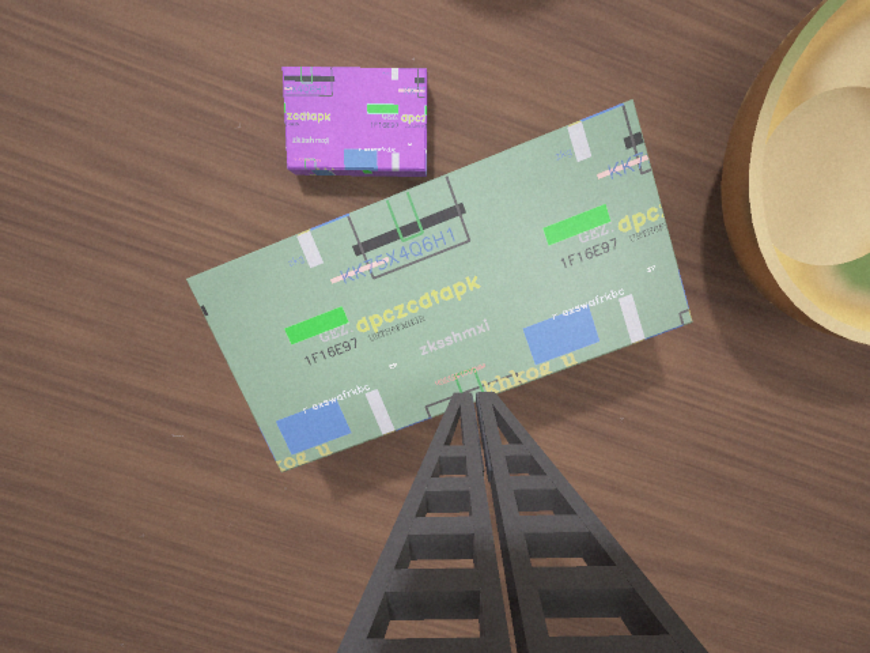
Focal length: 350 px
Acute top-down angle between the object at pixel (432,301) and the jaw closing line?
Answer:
20 degrees
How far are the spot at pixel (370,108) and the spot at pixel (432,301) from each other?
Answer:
3.1 inches
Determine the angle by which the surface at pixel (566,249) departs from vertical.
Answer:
90 degrees
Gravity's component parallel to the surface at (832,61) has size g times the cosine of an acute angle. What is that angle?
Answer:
60 degrees
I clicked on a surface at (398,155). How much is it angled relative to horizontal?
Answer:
0 degrees
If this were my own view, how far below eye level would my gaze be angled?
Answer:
81 degrees
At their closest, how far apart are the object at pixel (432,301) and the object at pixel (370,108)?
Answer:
0.4 inches
